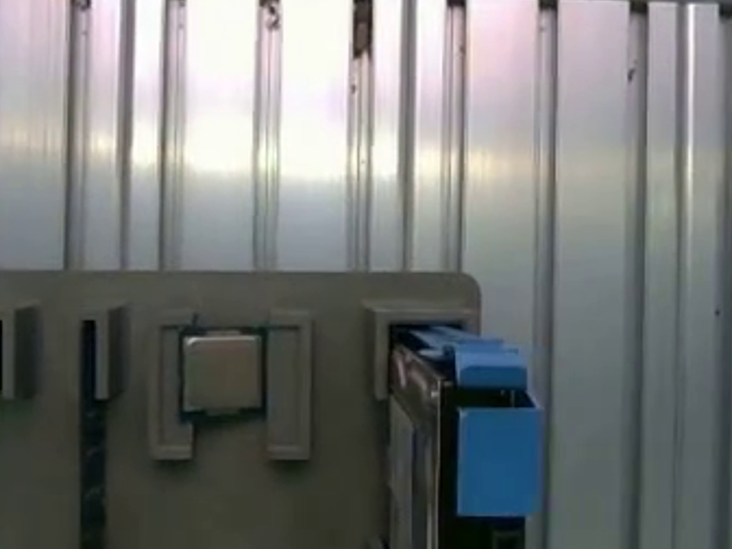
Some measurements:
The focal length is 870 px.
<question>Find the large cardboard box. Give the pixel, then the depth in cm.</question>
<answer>no large cardboard box visible</answer>
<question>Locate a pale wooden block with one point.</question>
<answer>not in this picture</answer>
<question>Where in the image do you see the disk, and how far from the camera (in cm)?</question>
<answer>x=460, y=436, 20.8 centimetres</answer>
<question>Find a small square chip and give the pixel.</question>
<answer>x=223, y=375</answer>
